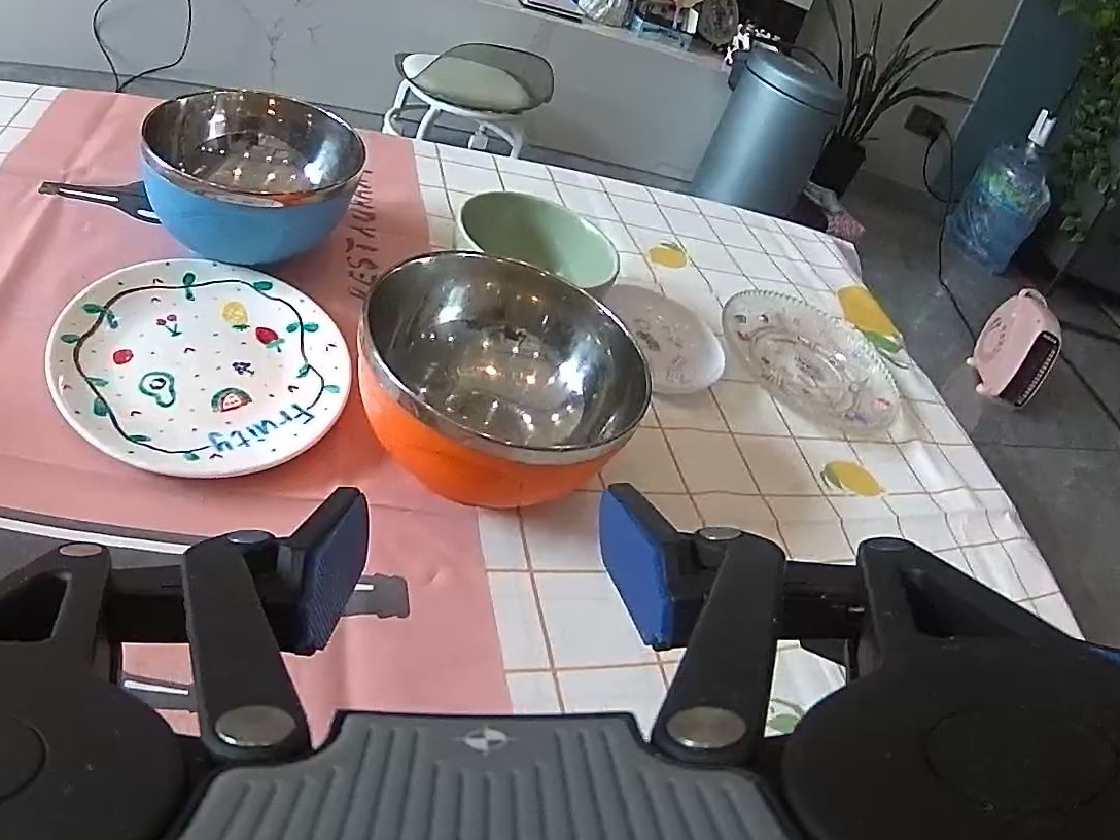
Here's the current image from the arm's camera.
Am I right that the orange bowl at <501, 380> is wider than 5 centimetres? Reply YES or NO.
YES

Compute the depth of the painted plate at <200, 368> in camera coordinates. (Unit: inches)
13.2 inches

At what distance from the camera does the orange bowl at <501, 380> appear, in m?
0.347 metres

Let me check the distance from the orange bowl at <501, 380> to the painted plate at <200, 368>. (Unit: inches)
5.5 inches

